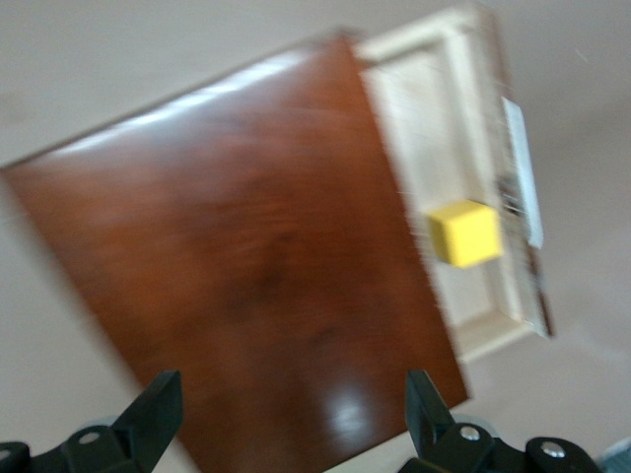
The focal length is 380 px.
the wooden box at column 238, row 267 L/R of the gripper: Left.
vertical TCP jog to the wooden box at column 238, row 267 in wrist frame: Up: 0.031 meters.
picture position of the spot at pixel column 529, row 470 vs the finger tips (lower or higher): Lower.
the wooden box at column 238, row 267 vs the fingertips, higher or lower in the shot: Higher.
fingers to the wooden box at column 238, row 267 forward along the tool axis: 0.124 meters.
